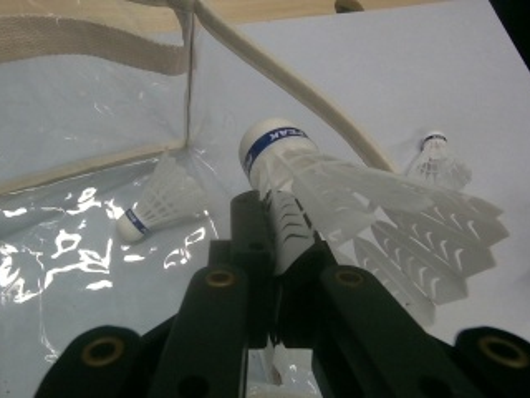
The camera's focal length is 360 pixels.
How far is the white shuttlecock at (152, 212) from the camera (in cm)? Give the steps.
Actual size ~ 7.9 cm
Endpoints: (125, 240), (190, 175)
Size in pixels = sqrt((190 - 125)**2 + (240 - 175)**2) = 92 px
Distance = focal length * actual size / size in pixels = 360 * 7.9 / 92 = 30.9 cm
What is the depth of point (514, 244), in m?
0.438
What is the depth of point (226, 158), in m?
0.366
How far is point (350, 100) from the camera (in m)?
0.431
